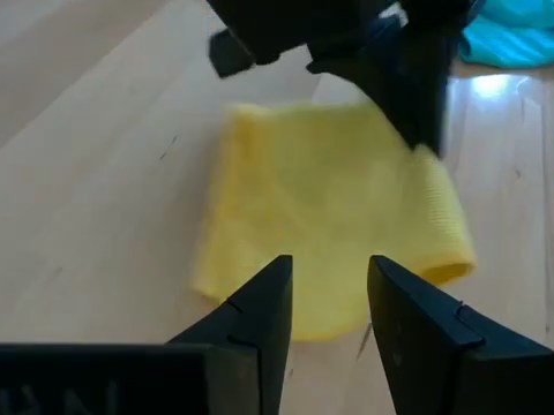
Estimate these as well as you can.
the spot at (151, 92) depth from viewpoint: 26 centimeters.
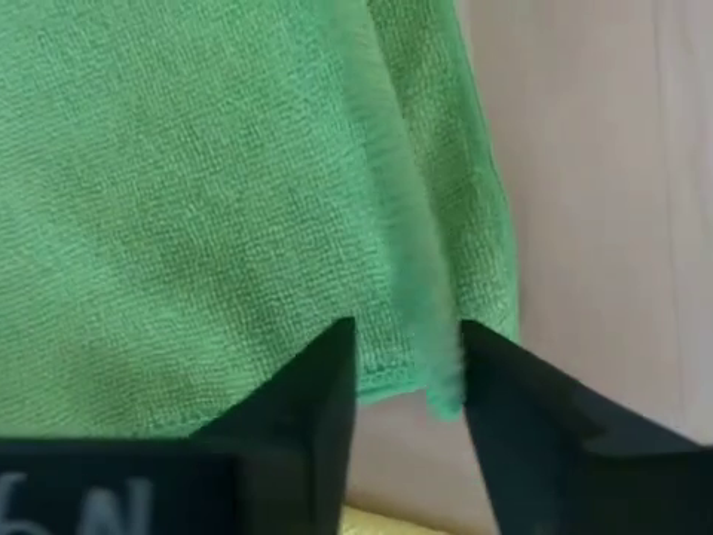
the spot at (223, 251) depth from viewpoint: 13 centimeters.
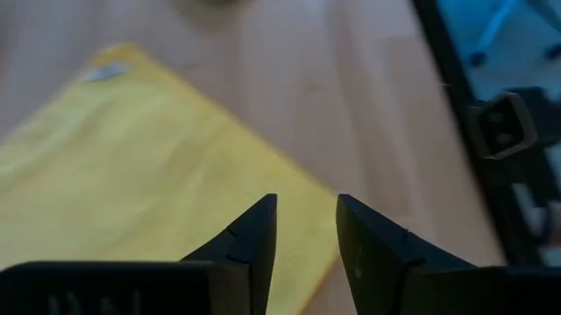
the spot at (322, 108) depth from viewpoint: 26 centimeters.
